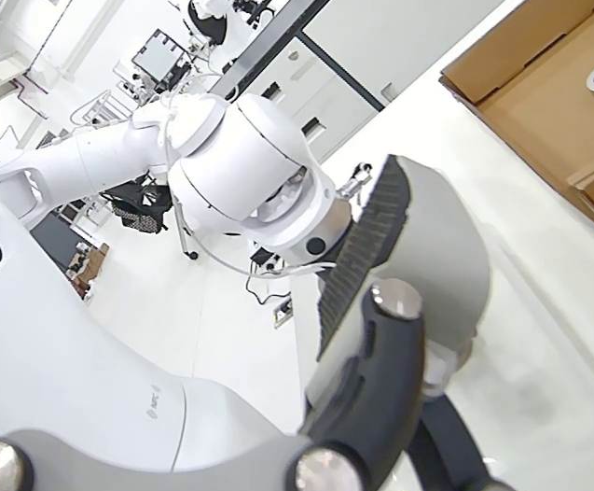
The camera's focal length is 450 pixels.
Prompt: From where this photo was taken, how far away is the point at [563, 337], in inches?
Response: About 16.3 in.

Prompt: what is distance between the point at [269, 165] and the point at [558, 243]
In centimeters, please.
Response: About 28.6 cm.

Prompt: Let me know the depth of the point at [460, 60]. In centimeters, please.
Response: About 63.8 cm.

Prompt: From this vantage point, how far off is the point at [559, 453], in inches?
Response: About 14.5 in.

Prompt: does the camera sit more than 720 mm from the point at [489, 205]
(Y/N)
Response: N.

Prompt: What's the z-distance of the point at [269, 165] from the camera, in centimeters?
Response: About 33.1 cm.

